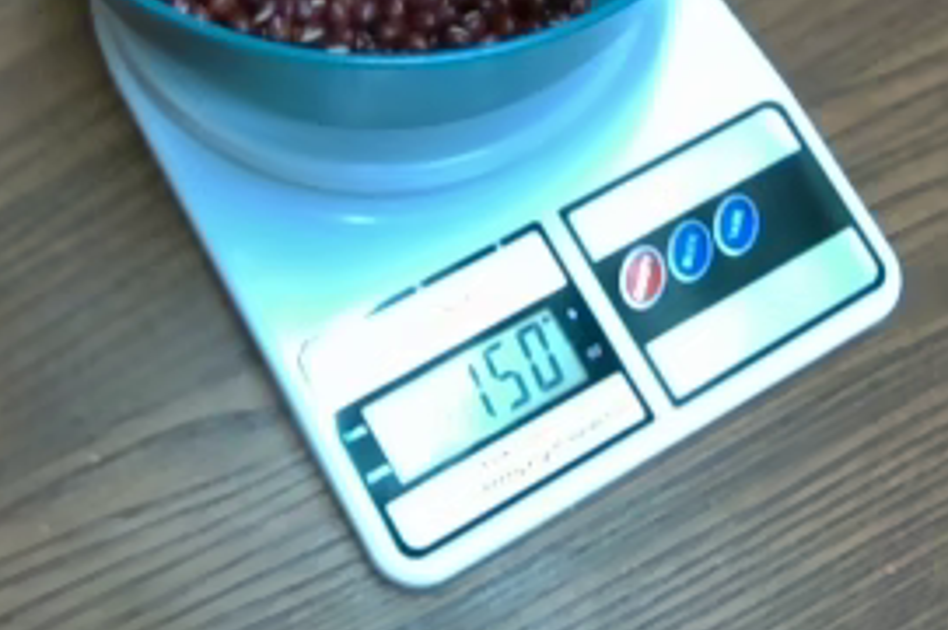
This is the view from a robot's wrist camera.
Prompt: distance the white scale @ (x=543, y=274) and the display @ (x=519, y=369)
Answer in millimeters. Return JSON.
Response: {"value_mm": 24}

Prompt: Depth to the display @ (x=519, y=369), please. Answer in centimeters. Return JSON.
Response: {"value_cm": 26.9}

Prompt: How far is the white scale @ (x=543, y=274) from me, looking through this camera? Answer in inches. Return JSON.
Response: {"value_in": 10.8}

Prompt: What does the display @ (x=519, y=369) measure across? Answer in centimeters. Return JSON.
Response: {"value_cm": 2.0}

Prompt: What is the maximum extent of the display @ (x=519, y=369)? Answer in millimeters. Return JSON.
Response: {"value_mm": 51}

